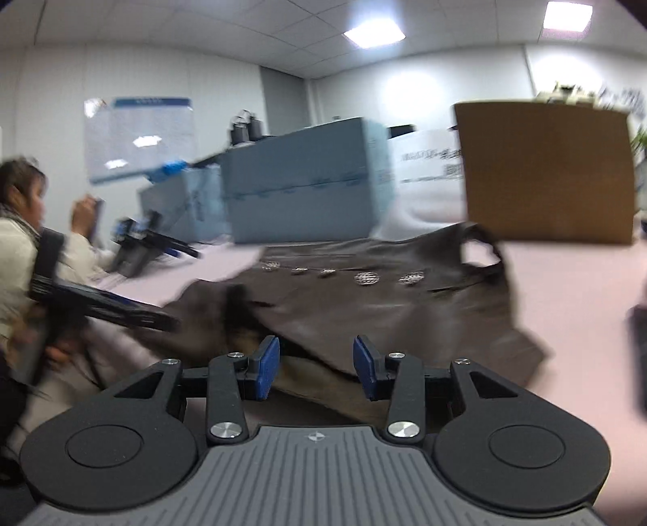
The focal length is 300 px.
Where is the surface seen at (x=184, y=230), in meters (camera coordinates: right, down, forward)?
(-0.510, -0.162, 1.111)

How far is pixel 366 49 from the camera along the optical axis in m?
3.279

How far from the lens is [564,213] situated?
0.447 meters

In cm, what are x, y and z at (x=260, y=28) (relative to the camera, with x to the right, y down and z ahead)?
(-58.0, -261.4, 245.4)

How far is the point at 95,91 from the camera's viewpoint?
5.964 feet

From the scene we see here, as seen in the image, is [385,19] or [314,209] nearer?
[314,209]

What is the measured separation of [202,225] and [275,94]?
3577 millimetres

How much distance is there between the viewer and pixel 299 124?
430.1 cm

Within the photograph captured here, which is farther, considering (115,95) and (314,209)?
(115,95)

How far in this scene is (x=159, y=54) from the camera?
7.408ft

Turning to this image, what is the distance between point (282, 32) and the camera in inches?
103.96

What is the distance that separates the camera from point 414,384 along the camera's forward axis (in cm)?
7.4

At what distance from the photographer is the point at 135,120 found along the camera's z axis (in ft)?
7.353

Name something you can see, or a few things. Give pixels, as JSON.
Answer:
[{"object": "seated person", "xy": [24, 243]}, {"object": "dark phone", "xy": [639, 356]}]

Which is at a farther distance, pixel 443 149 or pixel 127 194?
pixel 127 194

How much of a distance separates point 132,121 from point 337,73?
10.922 ft

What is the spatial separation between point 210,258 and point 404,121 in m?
4.078

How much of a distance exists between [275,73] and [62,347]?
181.52 inches
